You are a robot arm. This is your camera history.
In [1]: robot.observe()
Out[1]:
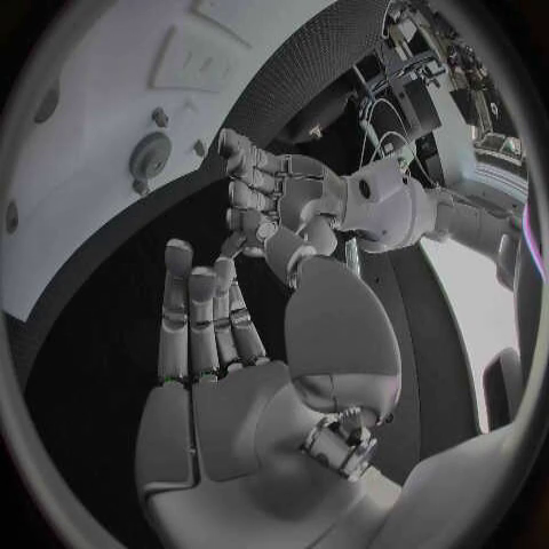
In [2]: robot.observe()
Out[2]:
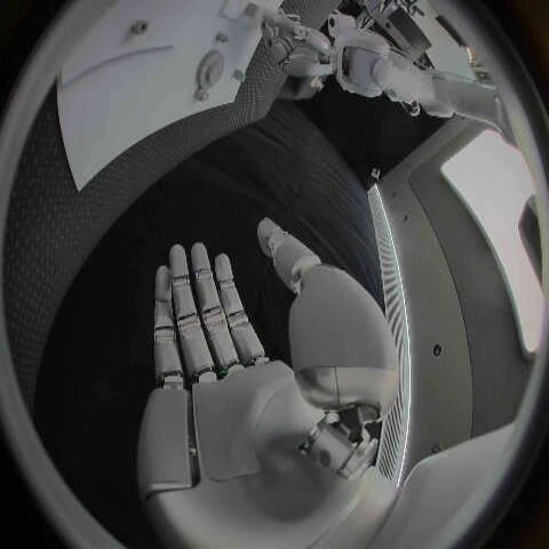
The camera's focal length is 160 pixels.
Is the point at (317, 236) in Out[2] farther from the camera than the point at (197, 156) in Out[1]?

yes

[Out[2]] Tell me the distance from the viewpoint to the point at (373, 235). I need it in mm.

1740 mm

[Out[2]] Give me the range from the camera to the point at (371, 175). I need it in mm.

2139 mm

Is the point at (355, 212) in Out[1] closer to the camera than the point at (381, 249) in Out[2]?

yes

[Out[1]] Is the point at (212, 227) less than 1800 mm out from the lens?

yes

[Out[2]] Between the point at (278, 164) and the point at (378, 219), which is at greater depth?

the point at (378, 219)

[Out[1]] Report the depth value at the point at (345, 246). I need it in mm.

2620 mm

